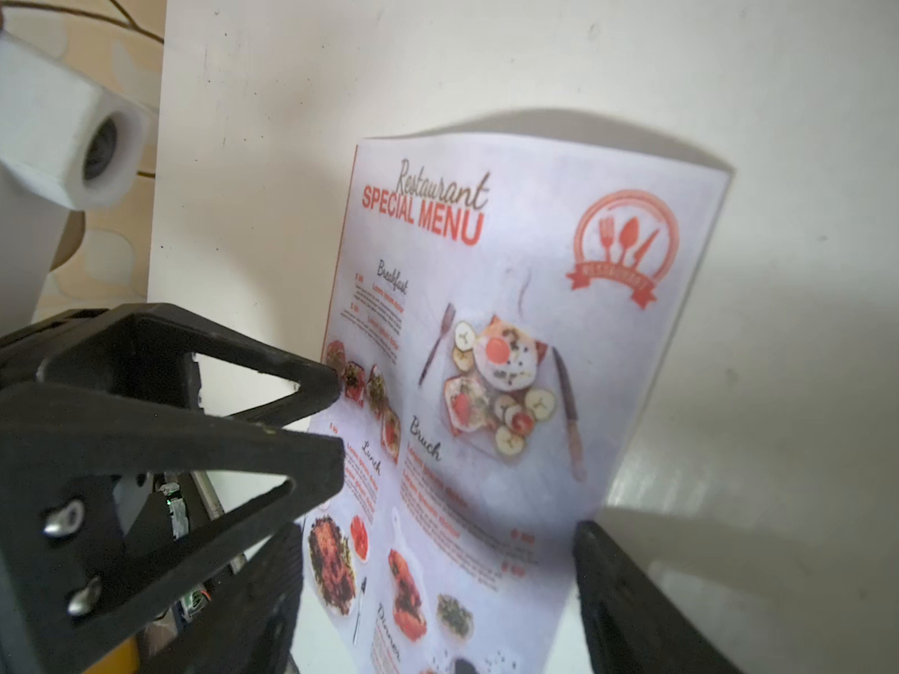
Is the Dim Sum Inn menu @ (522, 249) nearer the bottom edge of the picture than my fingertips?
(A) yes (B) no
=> (B)
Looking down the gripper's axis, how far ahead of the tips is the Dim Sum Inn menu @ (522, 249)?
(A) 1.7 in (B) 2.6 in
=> (A)
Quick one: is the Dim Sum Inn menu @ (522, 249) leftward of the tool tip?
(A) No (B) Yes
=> (A)
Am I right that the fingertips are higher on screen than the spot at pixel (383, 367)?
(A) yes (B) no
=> (B)
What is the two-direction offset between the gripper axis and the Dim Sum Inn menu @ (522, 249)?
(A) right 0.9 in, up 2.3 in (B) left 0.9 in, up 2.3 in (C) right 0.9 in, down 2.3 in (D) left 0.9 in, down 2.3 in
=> (A)
